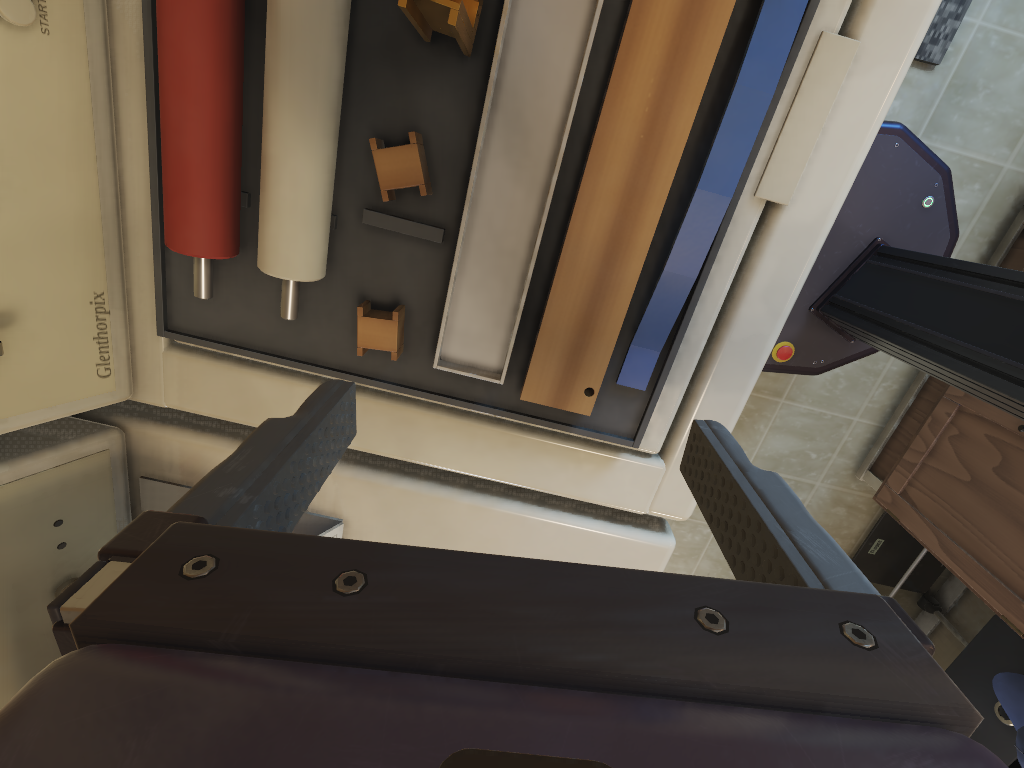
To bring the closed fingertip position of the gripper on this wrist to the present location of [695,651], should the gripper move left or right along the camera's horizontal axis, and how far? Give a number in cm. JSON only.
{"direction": "right", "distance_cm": 2.0}

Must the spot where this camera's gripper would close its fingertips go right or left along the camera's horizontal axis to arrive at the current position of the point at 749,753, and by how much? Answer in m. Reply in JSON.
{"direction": "right", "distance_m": 0.022}

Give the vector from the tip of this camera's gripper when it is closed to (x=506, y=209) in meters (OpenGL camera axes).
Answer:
(-0.007, 0.136, -0.176)

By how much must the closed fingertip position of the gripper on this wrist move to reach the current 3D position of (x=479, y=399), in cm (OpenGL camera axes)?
(-3.0, 0.1, -23.9)

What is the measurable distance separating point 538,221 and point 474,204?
46 millimetres

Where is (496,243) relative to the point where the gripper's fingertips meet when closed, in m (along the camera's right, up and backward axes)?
(-0.014, 0.115, -0.185)

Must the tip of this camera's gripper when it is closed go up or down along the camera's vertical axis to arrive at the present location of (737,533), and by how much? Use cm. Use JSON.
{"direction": "down", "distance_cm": 2.4}

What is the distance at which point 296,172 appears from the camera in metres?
0.298

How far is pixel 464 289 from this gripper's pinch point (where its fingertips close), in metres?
0.220

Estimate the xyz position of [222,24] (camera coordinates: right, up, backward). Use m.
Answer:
(-0.166, 0.206, -0.277)

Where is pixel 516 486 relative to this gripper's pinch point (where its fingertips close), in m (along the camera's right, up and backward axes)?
(0.001, -0.088, -0.320)

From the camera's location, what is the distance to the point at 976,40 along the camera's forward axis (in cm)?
105.0

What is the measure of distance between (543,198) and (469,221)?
54 mm

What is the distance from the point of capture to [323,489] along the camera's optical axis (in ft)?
1.488

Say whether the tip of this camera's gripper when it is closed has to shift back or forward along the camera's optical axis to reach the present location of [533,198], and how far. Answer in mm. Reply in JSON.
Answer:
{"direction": "forward", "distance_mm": 173}

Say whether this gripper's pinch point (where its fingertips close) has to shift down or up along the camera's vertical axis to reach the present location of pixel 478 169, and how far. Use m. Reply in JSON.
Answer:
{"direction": "up", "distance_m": 0.160}

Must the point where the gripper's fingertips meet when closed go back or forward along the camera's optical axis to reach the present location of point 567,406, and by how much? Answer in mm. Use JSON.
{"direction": "forward", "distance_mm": 223}

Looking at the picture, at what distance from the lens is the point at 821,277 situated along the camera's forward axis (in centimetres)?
100.1

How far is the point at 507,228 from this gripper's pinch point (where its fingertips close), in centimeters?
22.0

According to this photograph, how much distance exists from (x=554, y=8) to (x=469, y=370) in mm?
240
